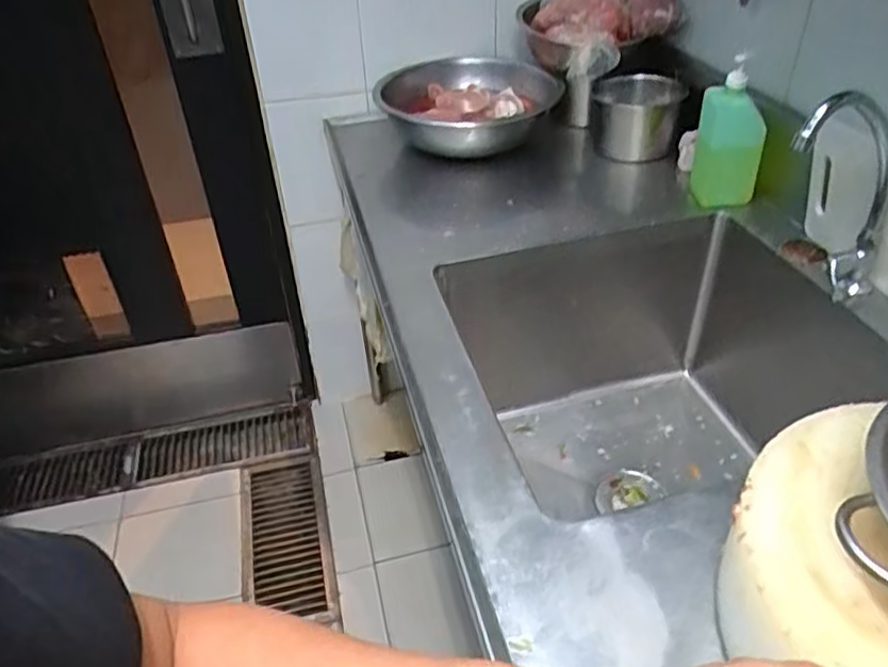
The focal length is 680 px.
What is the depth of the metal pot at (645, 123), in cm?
131.4
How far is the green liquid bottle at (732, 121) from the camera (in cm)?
110.6
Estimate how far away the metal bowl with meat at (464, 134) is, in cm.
140.1
